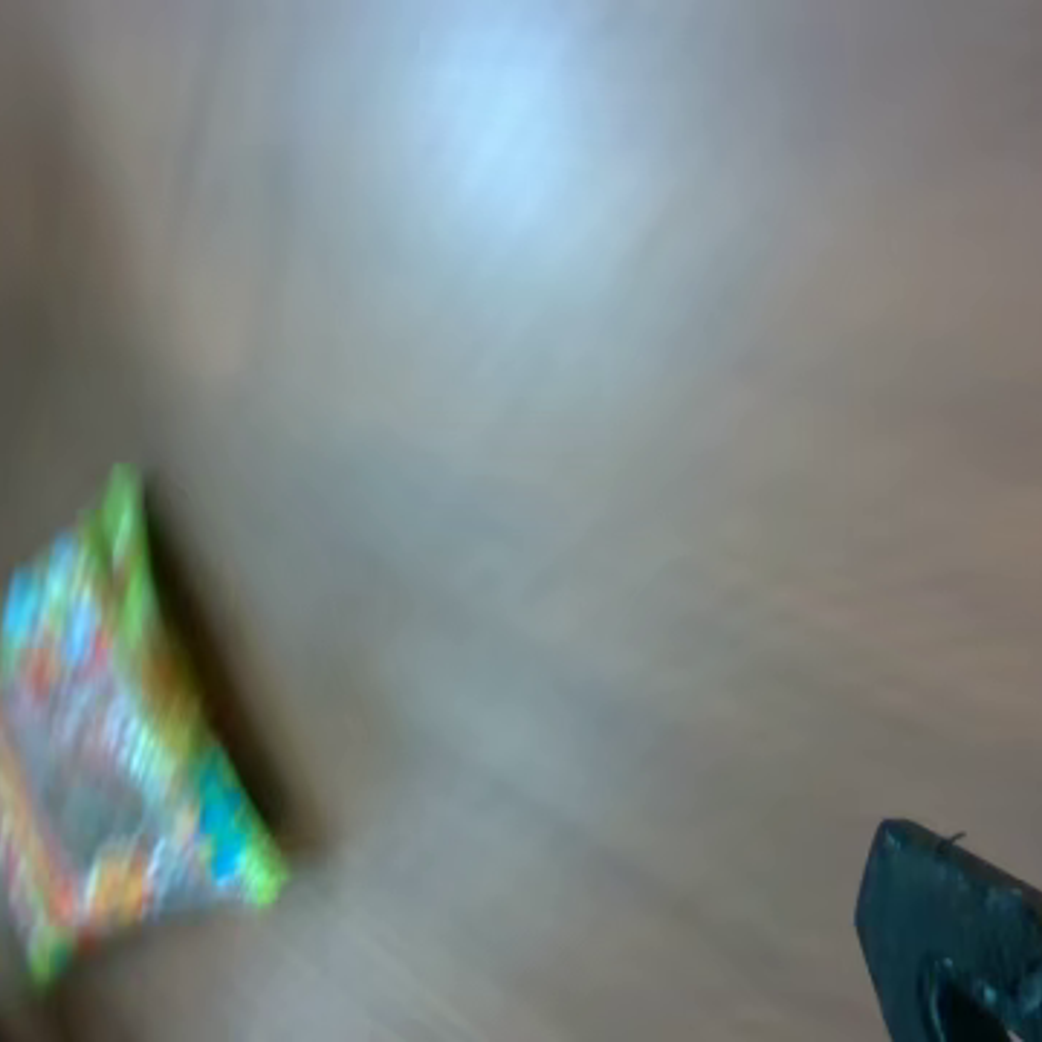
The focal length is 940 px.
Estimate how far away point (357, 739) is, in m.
0.278
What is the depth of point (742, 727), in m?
0.209
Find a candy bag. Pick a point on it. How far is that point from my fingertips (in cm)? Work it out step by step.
Where the fingertips would meet: pixel (409, 862), depth ≈ 9.5 cm
Candy bag: pixel (120, 823), depth ≈ 31.3 cm
Forward = object depth - fingertip depth = 31.3 - 9.5 = 21.8 cm
Right of the fingertips ≈ -9.7 cm
Down from the fingertips ≈ 6.8 cm
Straight-line distance = sqrt(forward^2 + right^2 + down^2) = sqrt(21.8^2 + (-9.7)^2 + 6.8^2) = 24.8 cm
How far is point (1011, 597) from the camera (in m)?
0.175
